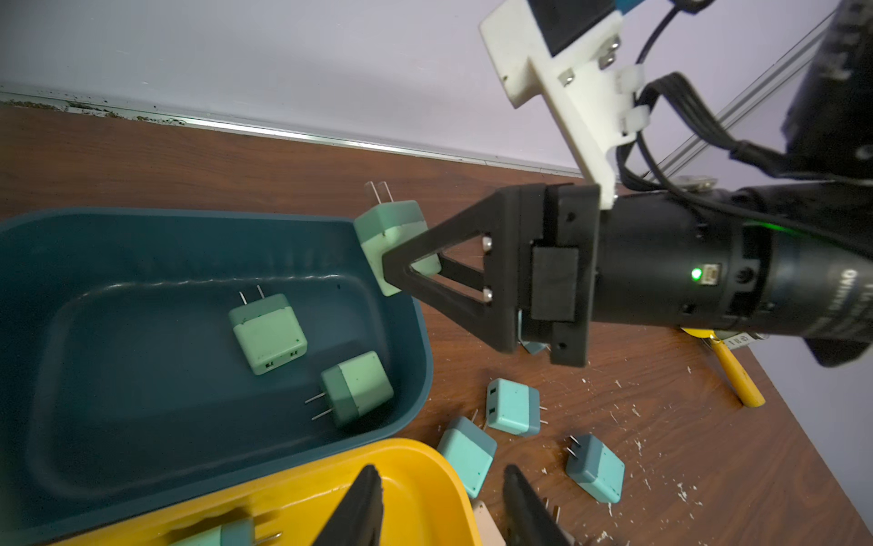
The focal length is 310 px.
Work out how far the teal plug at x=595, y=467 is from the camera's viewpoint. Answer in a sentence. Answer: Looking through the camera, the teal plug at x=595, y=467 is about 285 mm away.
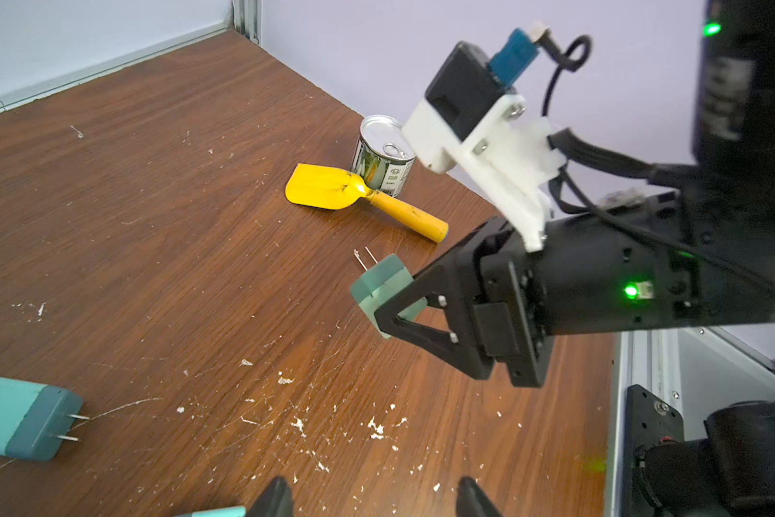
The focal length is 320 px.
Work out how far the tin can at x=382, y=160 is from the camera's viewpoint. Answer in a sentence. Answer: Looking through the camera, the tin can at x=382, y=160 is about 371 mm away.
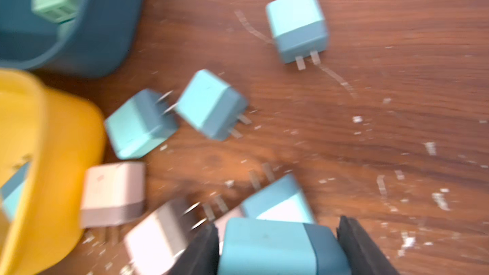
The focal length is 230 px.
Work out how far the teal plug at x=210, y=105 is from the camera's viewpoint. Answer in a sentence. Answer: Looking through the camera, the teal plug at x=210, y=105 is about 194 mm away.
